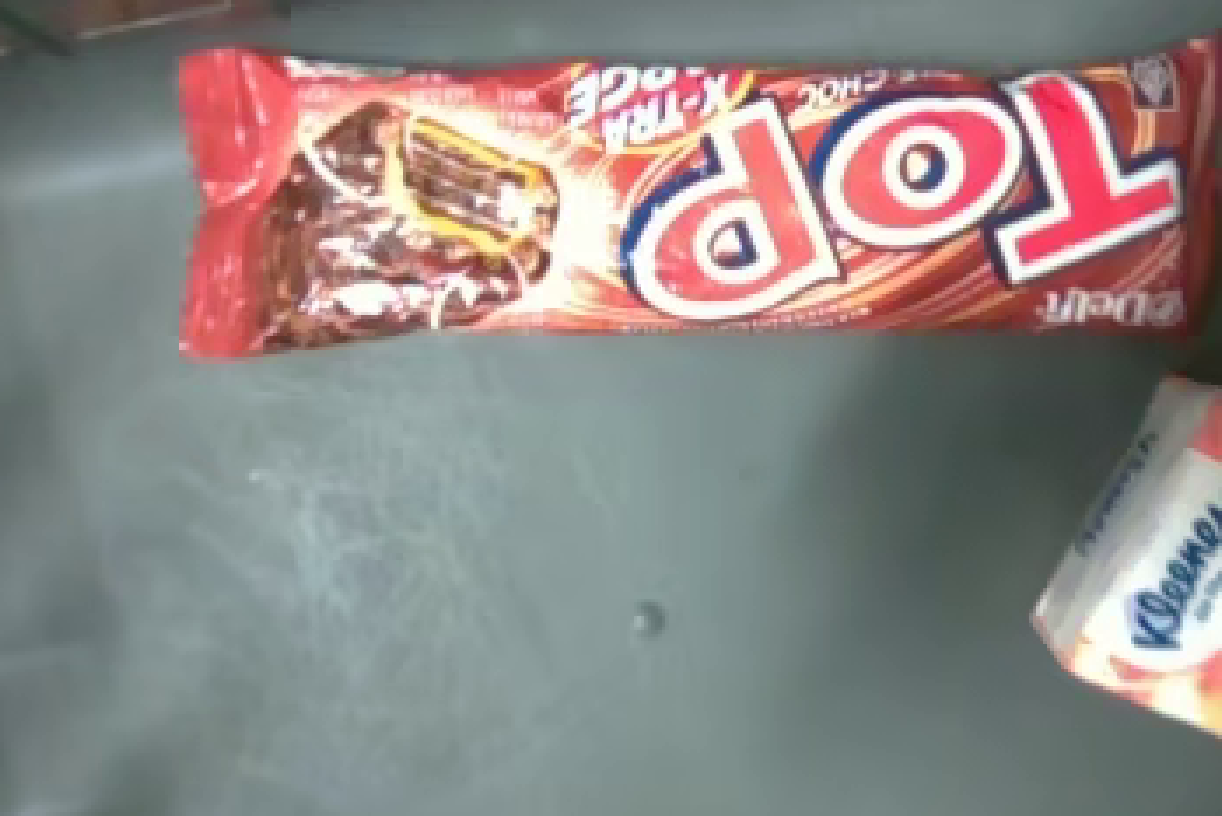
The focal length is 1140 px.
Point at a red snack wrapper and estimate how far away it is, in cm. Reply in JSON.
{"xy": [554, 197], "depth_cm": 18.6}
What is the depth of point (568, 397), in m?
0.208
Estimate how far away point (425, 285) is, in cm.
18.8
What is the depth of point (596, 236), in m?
0.187
